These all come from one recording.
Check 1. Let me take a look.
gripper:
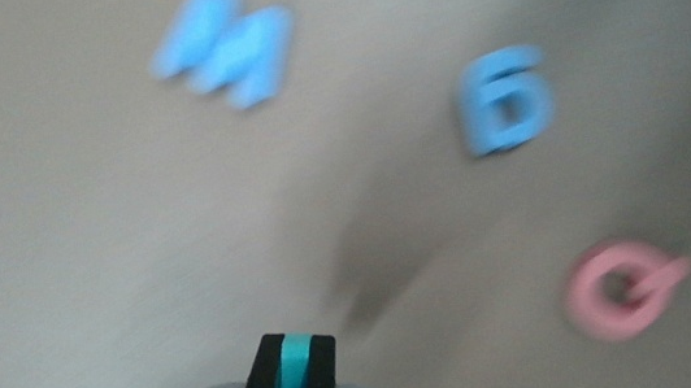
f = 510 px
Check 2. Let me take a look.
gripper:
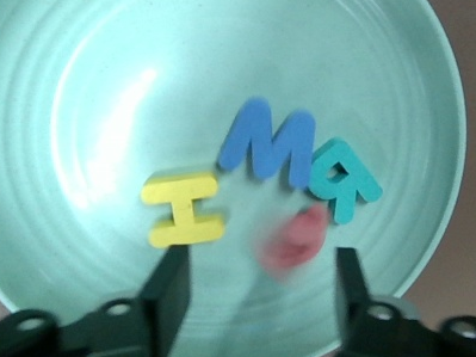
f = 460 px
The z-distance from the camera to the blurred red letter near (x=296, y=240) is twenty-one centimetres.
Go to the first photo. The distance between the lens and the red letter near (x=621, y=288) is eighteen centimetres.
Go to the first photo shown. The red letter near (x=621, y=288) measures three centimetres across.
